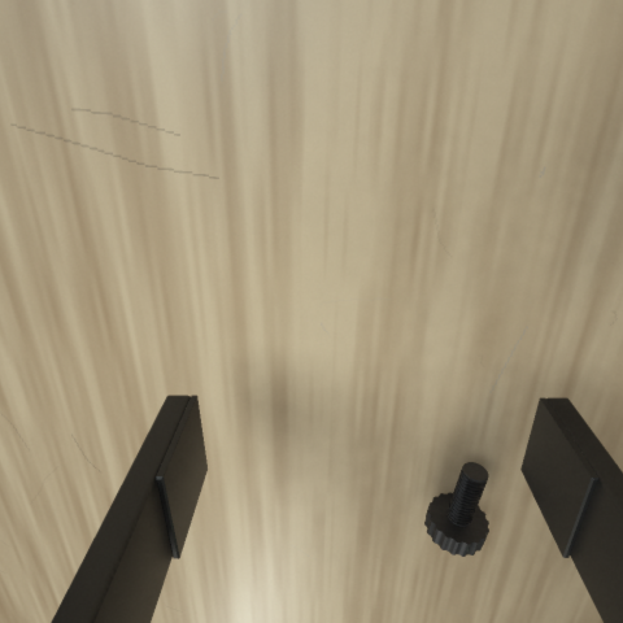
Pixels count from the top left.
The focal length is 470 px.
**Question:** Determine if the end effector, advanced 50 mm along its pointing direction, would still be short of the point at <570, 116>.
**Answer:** no

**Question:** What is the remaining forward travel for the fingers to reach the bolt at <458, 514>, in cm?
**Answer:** The approach depth from the fingertips to the bolt at <458, 514> is about 1.0 cm.

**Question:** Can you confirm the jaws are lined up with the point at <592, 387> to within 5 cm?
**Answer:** no

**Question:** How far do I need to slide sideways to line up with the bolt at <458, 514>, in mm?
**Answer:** Laterally, the bolt at <458, 514> lies away from the gripper tips by 29 mm right.

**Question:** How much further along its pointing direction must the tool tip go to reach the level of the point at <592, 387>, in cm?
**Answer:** The along-axis distance from the fingertips to the point at <592, 387> works out to 2.1 cm.

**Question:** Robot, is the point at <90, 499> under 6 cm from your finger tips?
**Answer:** no

